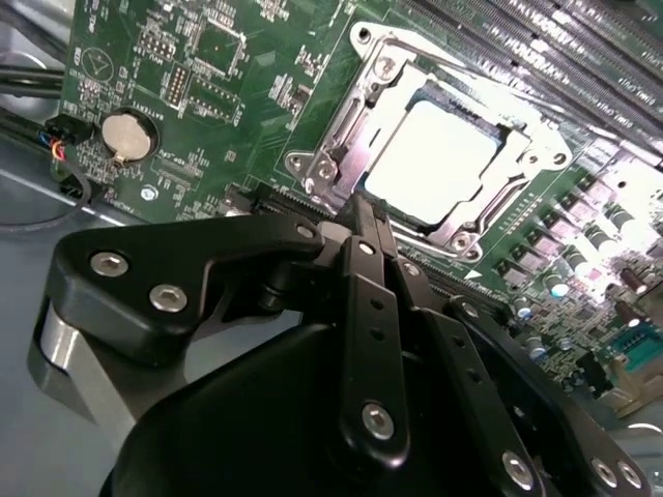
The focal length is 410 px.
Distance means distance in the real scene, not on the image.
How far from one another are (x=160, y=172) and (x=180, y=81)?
0.042 metres

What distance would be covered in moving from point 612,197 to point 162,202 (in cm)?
20.1

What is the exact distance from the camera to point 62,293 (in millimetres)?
68

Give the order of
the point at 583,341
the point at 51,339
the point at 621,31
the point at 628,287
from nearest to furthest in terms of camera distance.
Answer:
the point at 51,339 < the point at 621,31 < the point at 628,287 < the point at 583,341

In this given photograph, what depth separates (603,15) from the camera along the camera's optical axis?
137 millimetres

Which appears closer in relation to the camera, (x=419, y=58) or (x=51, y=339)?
(x=51, y=339)

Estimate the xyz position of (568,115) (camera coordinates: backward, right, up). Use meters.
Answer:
(-0.157, 0.092, 0.051)

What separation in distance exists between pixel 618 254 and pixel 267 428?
0.196 m

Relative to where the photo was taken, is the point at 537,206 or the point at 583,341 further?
the point at 583,341

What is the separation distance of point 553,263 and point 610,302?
1.70 inches

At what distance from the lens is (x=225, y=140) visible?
172 millimetres

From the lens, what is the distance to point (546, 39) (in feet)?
0.466

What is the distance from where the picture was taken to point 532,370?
103 mm

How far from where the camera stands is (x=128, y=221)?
0.193 metres

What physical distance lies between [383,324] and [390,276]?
3.7 centimetres

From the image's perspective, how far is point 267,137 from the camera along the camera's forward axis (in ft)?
0.558

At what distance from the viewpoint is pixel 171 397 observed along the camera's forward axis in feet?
0.205

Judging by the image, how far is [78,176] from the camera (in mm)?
167

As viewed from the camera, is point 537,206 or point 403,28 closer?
point 403,28

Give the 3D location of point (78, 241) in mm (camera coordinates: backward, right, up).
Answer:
(-73, -45, 1)

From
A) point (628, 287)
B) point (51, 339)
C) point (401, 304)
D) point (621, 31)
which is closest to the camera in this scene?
point (51, 339)

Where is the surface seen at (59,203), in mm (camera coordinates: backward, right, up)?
(-181, -121, 19)
